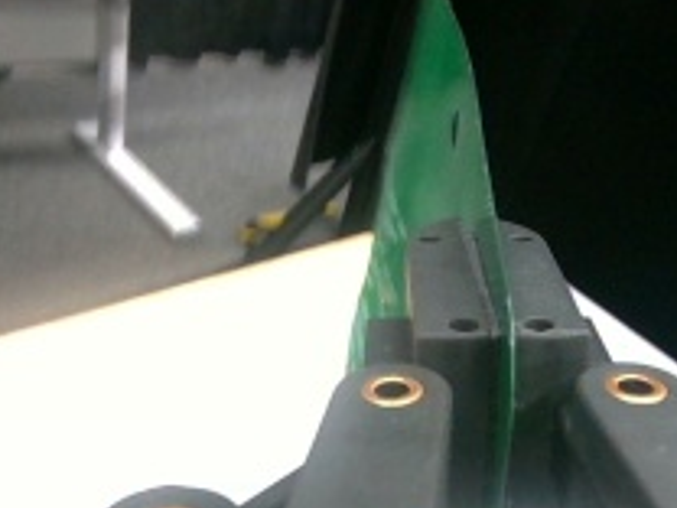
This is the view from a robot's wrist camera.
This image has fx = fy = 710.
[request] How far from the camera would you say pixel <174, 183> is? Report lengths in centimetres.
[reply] 181.7
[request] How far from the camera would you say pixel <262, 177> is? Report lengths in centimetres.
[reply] 193.3
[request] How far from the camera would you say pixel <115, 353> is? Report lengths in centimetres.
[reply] 39.5
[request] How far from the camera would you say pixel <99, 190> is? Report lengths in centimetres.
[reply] 171.7
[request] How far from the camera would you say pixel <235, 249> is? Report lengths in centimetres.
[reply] 163.4
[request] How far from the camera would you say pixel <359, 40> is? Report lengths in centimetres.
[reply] 138.9
